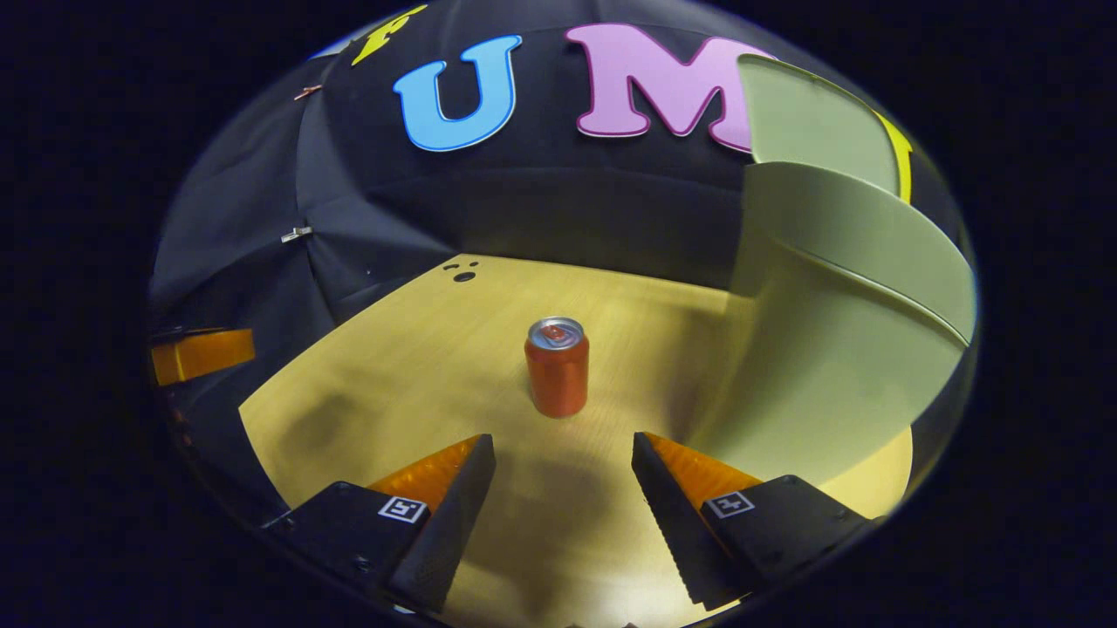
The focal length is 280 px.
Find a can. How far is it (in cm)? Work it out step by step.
Pixel: (556, 347)
Edge pixels: (528, 367), (587, 367)
Span in pixels = 587 − 528 = 59 px
Actual span ≈ 5.7 cm
Depth = focal length × actual span ÷ span in pixels = 280 × 5.7 ÷ 59 = 27.1 cm
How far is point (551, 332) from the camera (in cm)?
26.1
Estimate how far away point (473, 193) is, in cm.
55.6
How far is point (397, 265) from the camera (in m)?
0.784
